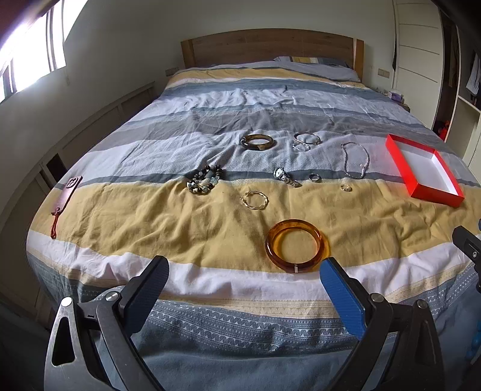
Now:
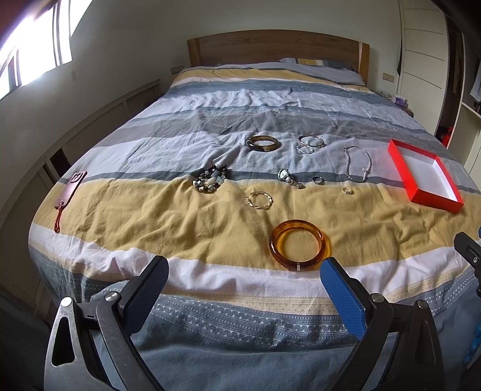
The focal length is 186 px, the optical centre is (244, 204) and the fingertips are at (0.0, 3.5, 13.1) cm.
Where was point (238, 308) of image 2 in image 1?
[234, 313]
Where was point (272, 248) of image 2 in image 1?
[268, 250]
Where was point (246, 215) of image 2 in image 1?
[241, 216]
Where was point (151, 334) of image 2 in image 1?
[145, 340]
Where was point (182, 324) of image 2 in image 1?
[176, 330]
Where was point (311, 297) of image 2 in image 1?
[310, 300]
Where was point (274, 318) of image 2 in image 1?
[271, 322]
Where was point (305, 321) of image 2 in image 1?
[304, 326]
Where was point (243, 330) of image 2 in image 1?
[239, 335]
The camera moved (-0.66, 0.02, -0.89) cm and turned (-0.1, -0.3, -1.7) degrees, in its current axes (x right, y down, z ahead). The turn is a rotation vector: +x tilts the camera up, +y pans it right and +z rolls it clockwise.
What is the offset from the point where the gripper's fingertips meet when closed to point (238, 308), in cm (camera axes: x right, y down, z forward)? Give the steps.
Same point in image 1: (234, 313)
Lens distortion: too large to triangulate
Depth ≈ 18.3 cm
Right of the camera ≈ -0.6 cm
Down from the camera ≈ 11.4 cm
From the fingertips = (right, down, depth) − fingertips = (-0.6, 11.4, 18.3) − (0.0, 3.5, 13.1) = (-0.6, 7.9, 5.2) cm
If I closed now, would that point be between the fingertips? no
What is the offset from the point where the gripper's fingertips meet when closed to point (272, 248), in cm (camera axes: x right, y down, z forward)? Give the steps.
Same point in image 1: (268, 250)
Lens distortion: small
Without the rotation = (268, 250) rotated by (0.1, 0.3, 1.7) degrees = (268, 250)
Disparity in x = 268 − 272 = -4 px, too small to triangulate
Depth ≈ 23.3 cm
Right of the camera = (x − centre x) × depth / focal length = (272 − 244) × 23.3 / 186 = 3.5 cm
Down from the camera = (y − centre y) × depth / focal length = (248 − 204) × 23.3 / 186 = 5.5 cm
From the fingertips = (right, down, depth) − fingertips = (3.5, 5.5, 23.3) − (0.0, 3.5, 13.1) = (3.5, 2.0, 10.2) cm
If I closed now, would that point be between the fingertips? no
